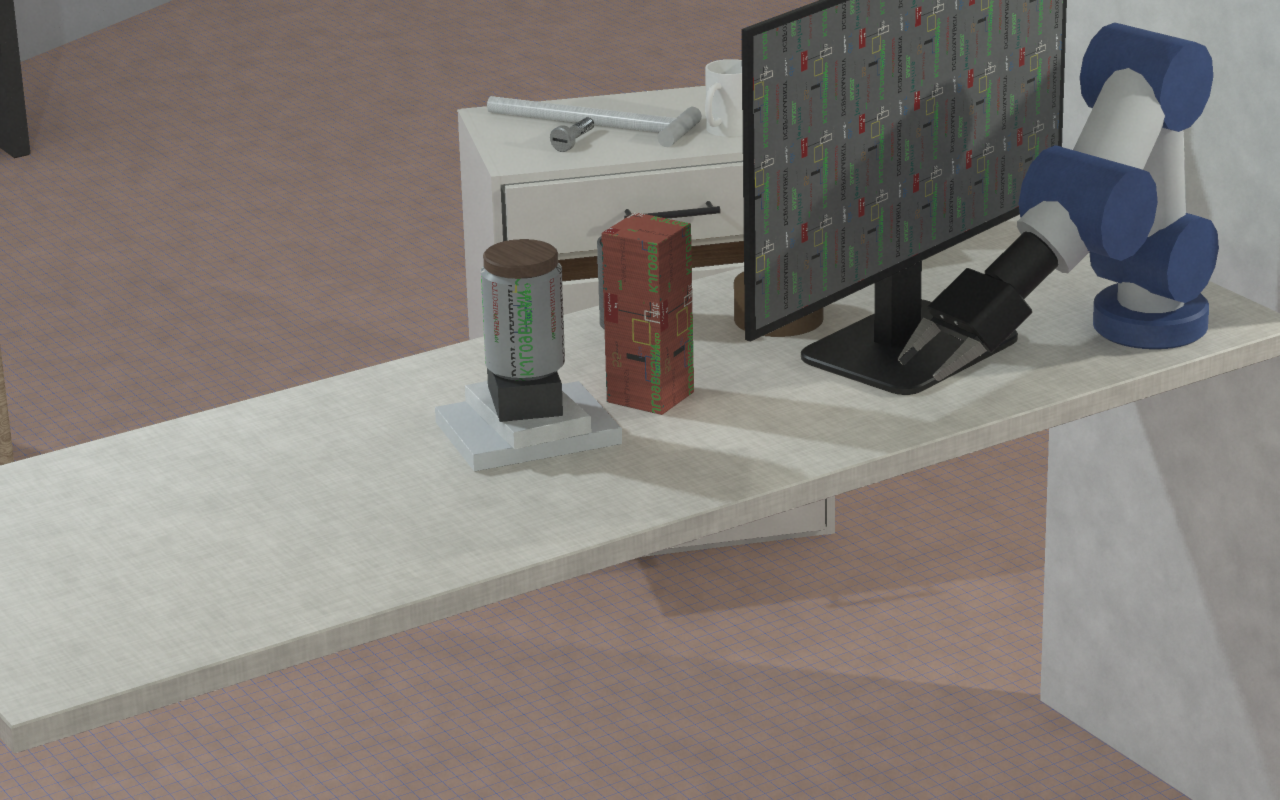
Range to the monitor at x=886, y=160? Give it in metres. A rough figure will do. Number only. 3.5
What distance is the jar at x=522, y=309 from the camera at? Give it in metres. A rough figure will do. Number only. 3.3
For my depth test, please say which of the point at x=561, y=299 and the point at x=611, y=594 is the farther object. point at x=611, y=594
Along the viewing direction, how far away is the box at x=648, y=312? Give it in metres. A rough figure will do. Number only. 3.4
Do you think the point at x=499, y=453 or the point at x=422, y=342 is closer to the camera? point at x=499, y=453
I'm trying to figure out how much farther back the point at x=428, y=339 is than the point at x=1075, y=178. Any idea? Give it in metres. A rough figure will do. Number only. 2.3
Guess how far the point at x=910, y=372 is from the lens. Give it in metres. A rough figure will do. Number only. 3.5
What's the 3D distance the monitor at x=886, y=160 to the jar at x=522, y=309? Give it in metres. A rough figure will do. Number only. 0.5
